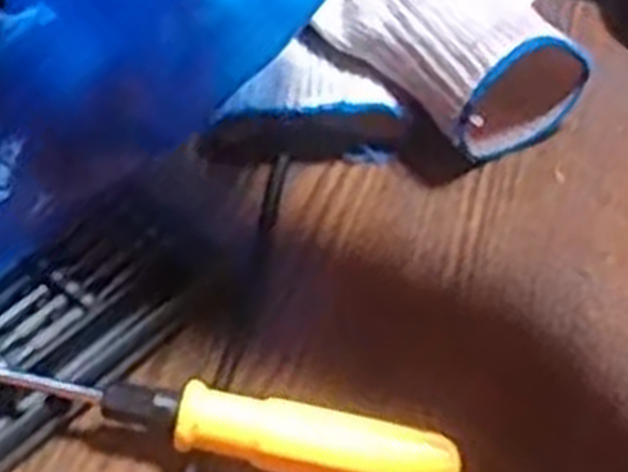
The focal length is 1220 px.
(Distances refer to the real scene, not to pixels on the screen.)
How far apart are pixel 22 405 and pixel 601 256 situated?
0.197 meters

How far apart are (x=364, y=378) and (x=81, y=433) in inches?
3.39

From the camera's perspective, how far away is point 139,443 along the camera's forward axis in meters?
0.352

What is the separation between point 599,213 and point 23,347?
0.658ft

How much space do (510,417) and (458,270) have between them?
2.26 inches

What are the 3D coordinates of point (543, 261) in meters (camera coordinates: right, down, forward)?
(0.077, 0.009, 0.408)

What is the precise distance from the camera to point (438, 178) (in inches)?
17.00

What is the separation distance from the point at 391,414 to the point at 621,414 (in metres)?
0.071

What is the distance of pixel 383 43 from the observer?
42.2 cm

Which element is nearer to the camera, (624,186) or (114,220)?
(114,220)

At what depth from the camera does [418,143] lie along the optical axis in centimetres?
43.3

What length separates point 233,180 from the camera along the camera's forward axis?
0.418 meters

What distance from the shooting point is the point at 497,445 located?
0.359m

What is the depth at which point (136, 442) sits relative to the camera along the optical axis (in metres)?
0.352

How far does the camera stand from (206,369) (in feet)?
1.209

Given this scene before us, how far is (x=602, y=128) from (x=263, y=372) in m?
0.164

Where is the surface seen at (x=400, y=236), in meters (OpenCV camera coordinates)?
(0.029, 0.000, 0.408)

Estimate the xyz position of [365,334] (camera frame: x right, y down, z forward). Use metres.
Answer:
(0.016, 0.031, 0.378)

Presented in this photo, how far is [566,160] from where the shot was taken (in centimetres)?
43.8
